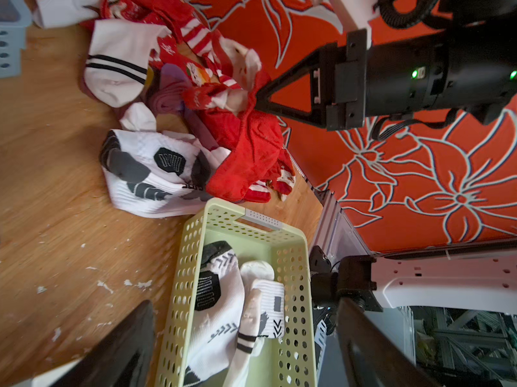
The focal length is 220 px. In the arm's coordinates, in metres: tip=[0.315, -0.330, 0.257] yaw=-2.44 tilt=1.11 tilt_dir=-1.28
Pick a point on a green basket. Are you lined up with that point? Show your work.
Green basket: pixel (284, 364)
Going straight down, the gripper lands at: (121, 311)
Gap right in the picture ≈ 0.243 m
Gap up in the picture ≈ -0.069 m
Picture right, in the arm's axes = (cos(yaw), sin(yaw)) = (cos(-2.44), sin(-2.44)) = (-0.764, -0.645)
Picture up, in the arm's axes = (-sin(yaw), cos(yaw)) = (0.645, -0.764)
Move = gap right * picture right + gap up * picture up = 0.243 * (-0.764, -0.645) + (-0.069) * (0.645, -0.764) = (-0.230, -0.104) m
Target = tip + move = (0.315, -0.330) + (-0.230, -0.104) = (0.085, -0.434) m
Distance to move = sqrt((-0.230)^2 + (-0.104)^2) = 0.252 m
Lined up (within 0.02 m)? 0.252 >= 0.02, so no
